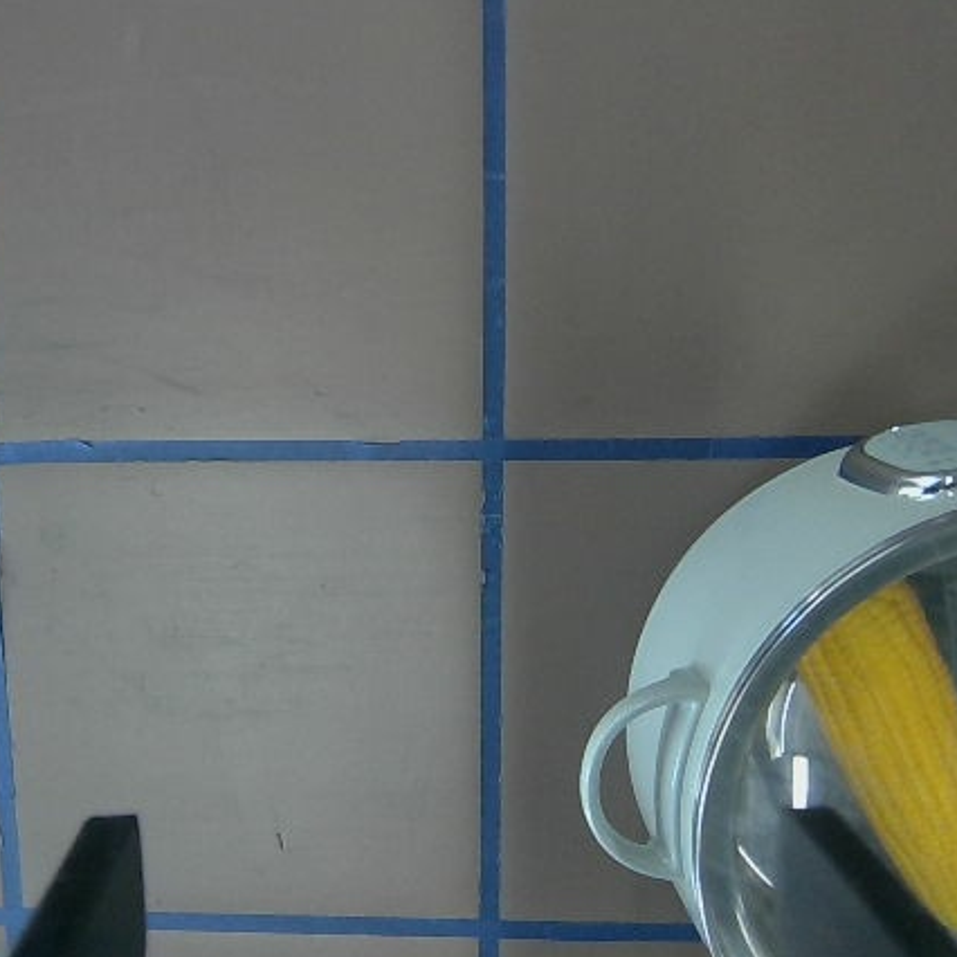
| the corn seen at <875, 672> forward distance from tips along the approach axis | 216 mm |
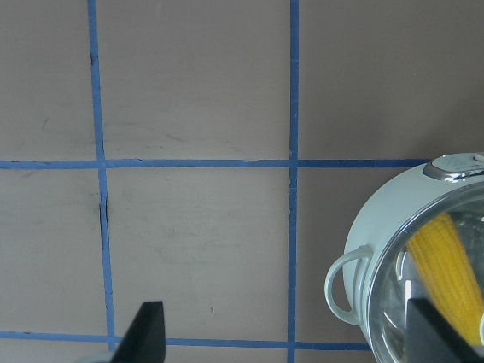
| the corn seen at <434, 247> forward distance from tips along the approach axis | 220 mm |
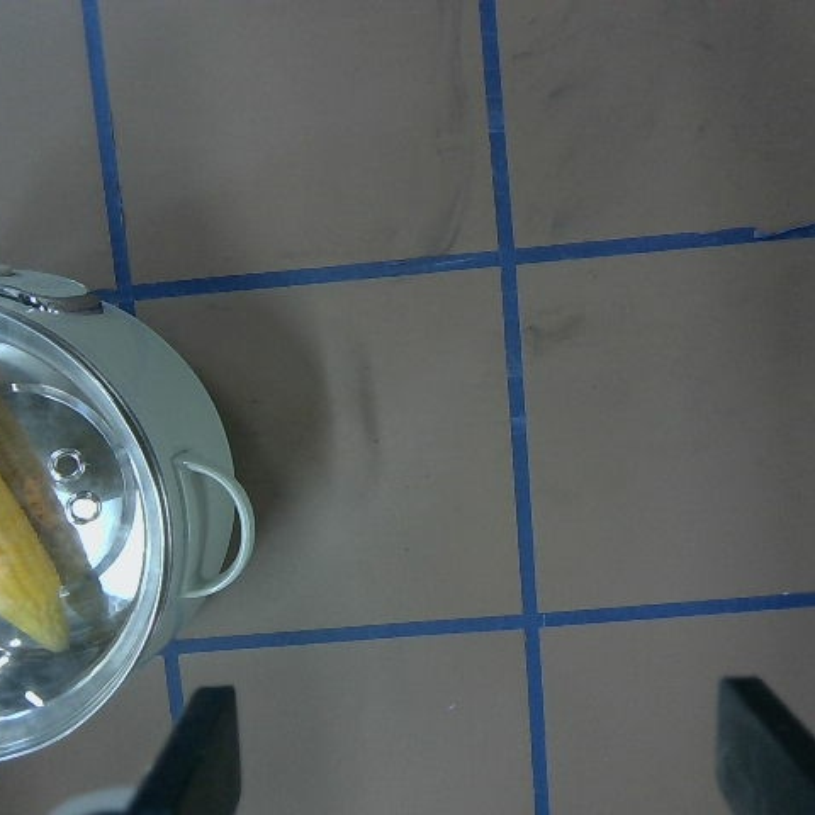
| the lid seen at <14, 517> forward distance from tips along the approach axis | 274 mm |
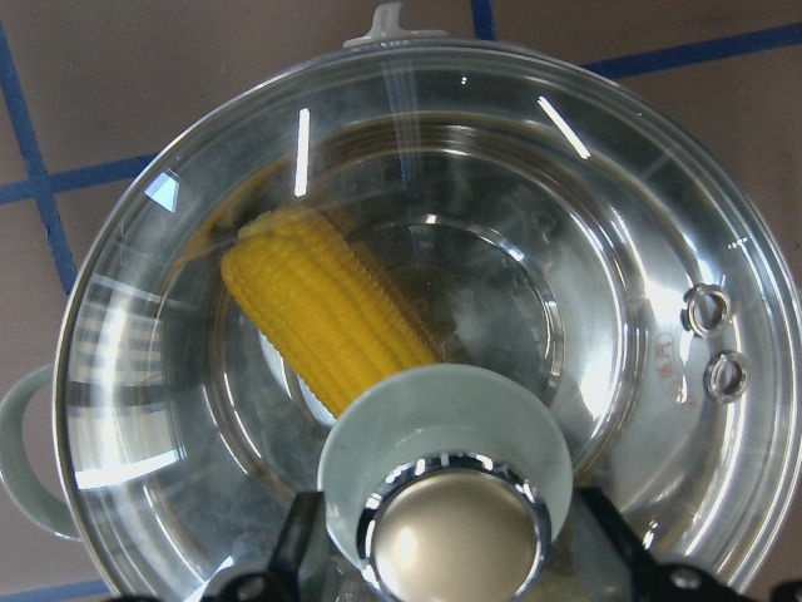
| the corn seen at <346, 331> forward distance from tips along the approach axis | 66 mm |
